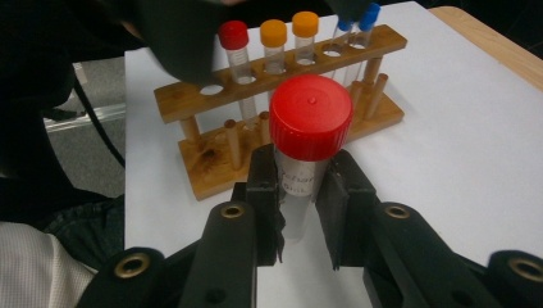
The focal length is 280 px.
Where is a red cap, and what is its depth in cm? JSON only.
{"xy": [311, 105], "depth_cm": 6.6}
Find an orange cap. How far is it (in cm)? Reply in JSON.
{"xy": [306, 18], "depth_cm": 21.6}
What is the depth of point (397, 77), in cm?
36.9
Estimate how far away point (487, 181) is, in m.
0.269
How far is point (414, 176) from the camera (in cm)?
27.3
